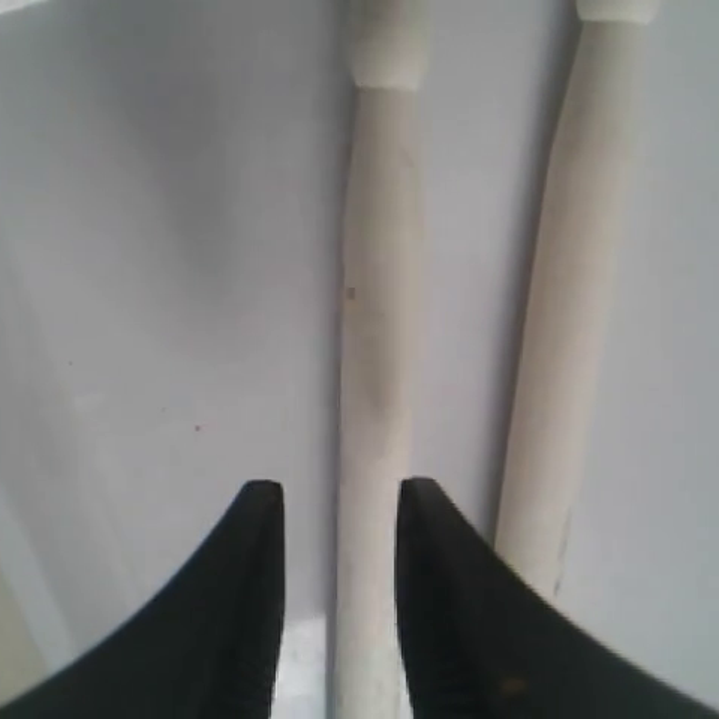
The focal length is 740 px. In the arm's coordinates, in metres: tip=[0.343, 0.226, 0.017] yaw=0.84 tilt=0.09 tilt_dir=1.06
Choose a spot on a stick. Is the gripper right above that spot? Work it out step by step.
Stick: pixel (592, 150)
Where the gripper would land: (326, 445)
Offset right in the image ~ 0.049 m
Offset up in the image ~ 0.059 m
Image right, in the arm's axes = (cos(yaw), sin(yaw)) = (cos(0.84), sin(0.84)) = (0.667, 0.745)
Image up, in the arm's axes = (-sin(yaw), cos(yaw)) = (-0.745, 0.667)
Move = offset right * image right + offset up * image up = 0.049 * (0.667, 0.745) + 0.059 * (-0.745, 0.667) = (-0.011, 0.076) m
New position = tip + move = (0.343, 0.226) + (-0.011, 0.076) = (0.332, 0.302) m
Distance to move = sqrt((-0.011)**2 + 0.076**2) = 0.077 m
Lined up (within 0.02 m)? 0.077 >= 0.02, so no
